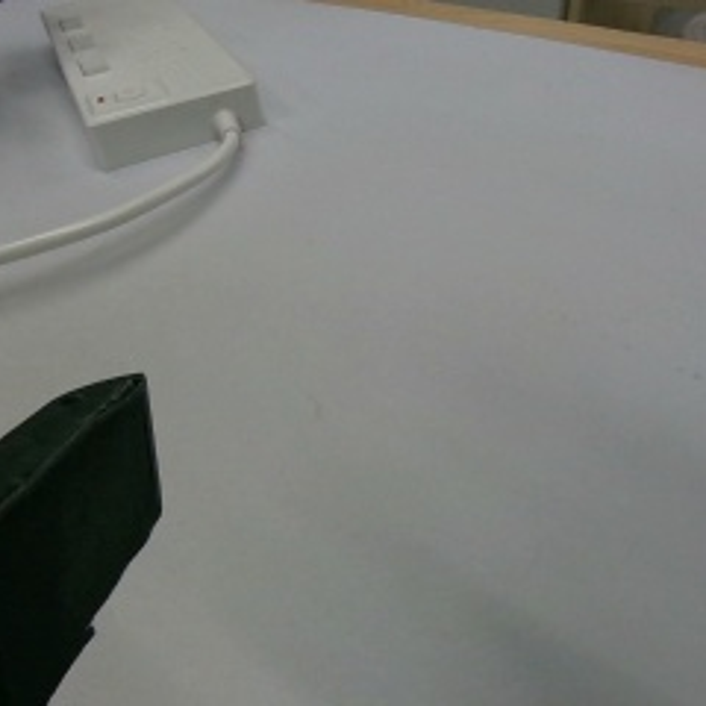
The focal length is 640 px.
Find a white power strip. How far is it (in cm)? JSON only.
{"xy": [151, 72], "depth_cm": 34.1}
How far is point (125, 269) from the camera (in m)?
0.26
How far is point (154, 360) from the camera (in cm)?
21.9
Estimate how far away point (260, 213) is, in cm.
28.1
